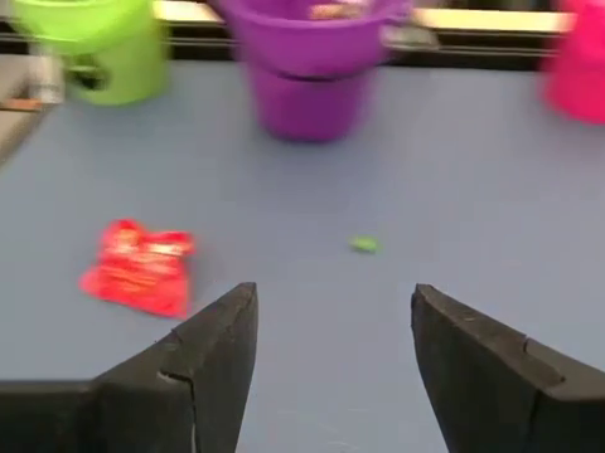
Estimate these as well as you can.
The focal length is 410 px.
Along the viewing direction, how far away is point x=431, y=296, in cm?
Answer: 9.7
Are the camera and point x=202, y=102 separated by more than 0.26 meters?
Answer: Yes
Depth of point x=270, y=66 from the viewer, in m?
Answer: 0.334
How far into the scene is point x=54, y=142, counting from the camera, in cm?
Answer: 41.6
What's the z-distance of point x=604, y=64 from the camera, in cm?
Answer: 40.0
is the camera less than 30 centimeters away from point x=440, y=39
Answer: No
